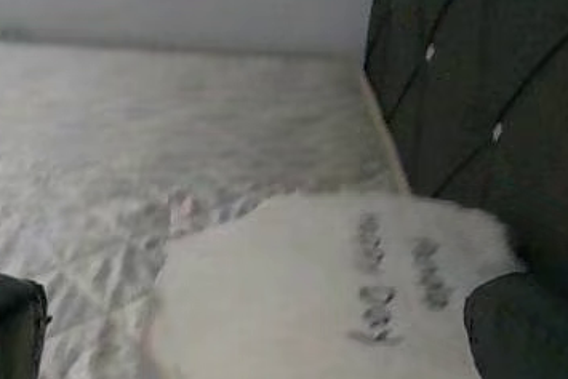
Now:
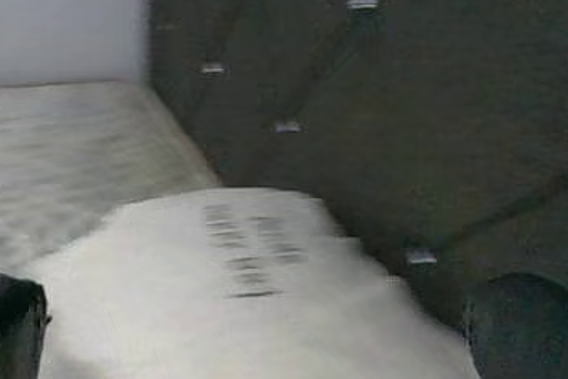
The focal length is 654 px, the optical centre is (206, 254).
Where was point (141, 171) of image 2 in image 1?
[325, 159]
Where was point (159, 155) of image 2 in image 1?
[351, 143]
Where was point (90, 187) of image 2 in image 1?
[264, 168]
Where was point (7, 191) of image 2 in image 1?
[179, 159]
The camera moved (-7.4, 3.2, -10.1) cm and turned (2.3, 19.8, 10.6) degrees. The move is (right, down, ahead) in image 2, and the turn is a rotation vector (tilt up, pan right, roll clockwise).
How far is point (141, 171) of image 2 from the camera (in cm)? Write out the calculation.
In image 1: (325, 159)
Lens distortion: small
Without the rotation = (325, 159) rotated by (-2.3, -19.8, -10.6) degrees = (81, 186)
Disparity in x = 81 − 141 = -60 px
Pixels from centre = 81 − 206 = -125 px
Depth = (focal length × move right − pixels from centre × move ahead) ÷ disparity = (654 × (-7.4) − (-125) × (-10.1)) ÷ (-60) = (-4839.6 − 1262.5) ÷ (-60) = -6102.1 ÷ (-60) = 101.7 cm
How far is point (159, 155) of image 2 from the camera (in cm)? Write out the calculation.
In image 1: (351, 143)
Lens distortion: small
Without the rotation = (351, 143) rotated by (-2.3, -19.8, -10.6) degrees = (103, 168)
Disparity in x = 103 − 159 = -56 px
Pixels from centre = 103 − 206 = -103 px
Depth = (focal length × move right − pixels from centre × move ahead) ÷ disparity = (654 × (-7.4) − (-103) × (-10.1)) ÷ (-56) = (-4839.6 − 1040.3) ÷ (-56) = -5879.9 ÷ (-56) = 105.0 cm
